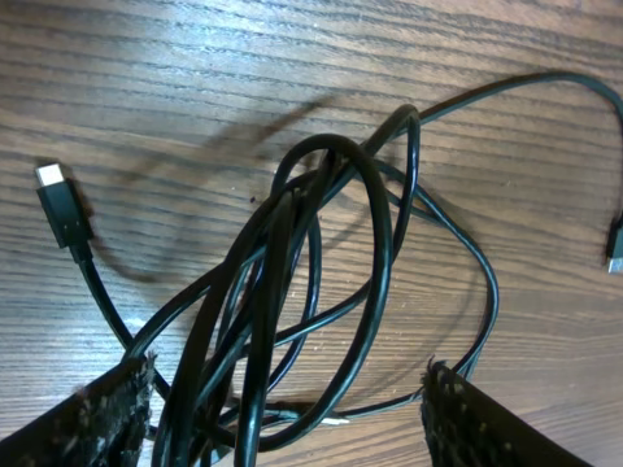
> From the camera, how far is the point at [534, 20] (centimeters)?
The point at [534, 20] sits about 19.8 cm away.
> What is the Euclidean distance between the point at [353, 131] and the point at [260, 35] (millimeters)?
Roughly 56 mm in a straight line.
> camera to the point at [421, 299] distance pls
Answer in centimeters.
I'd say 24.9 cm.
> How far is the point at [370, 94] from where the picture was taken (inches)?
7.1 in, roughly.
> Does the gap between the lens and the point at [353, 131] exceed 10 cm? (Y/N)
Y
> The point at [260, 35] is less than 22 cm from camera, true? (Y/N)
Y
